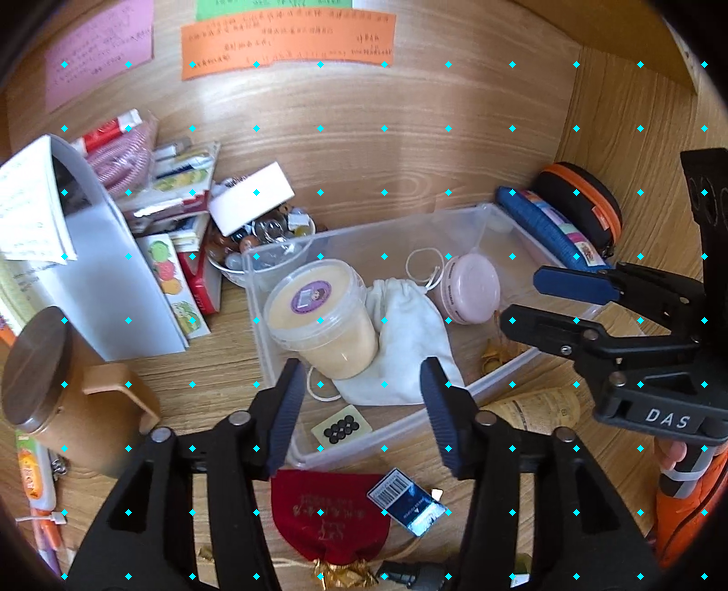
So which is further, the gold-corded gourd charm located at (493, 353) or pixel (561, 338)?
the gold-corded gourd charm located at (493, 353)

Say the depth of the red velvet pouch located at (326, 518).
12.3 cm

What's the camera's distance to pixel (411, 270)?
29.0 cm

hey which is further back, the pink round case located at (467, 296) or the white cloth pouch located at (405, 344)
the pink round case

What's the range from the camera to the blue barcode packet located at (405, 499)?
13.7 cm

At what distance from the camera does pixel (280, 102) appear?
21.5 cm

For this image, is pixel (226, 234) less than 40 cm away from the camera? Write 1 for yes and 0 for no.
1

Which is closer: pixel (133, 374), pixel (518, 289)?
pixel (133, 374)

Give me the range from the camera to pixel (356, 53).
19.8 cm

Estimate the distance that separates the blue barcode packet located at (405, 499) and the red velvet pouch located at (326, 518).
4.9 cm

